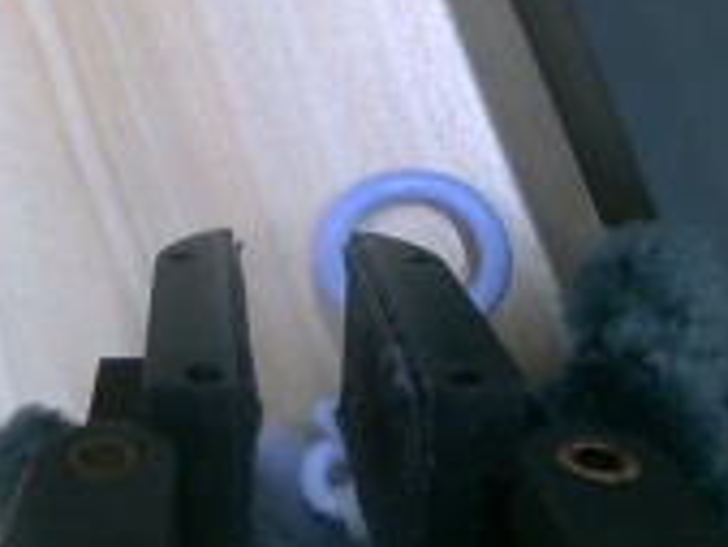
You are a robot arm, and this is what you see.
Roughly how much farther back than the blue-grey plush seen at (644, 312) is point (329, 325) (inches)? Answer in JSON.
=> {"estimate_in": 2.2}
distance from camera to point (183, 152) (inches)? Answer in JSON.
=> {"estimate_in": 5.7}
Tell me how far into the scene point (101, 527) sits, measured from the camera. (Unit: inches) Answer in JSON.
=> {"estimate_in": 2.4}
